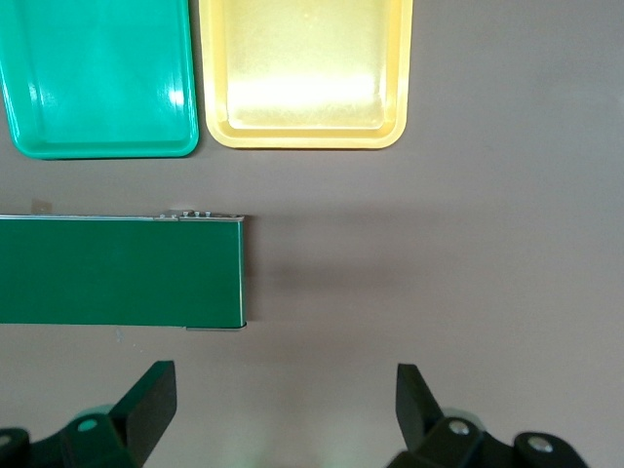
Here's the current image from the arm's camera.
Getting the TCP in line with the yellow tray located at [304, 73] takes 0.001 meters right and 0.237 meters up.
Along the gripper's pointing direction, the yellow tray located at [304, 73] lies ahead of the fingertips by 0.375 meters.
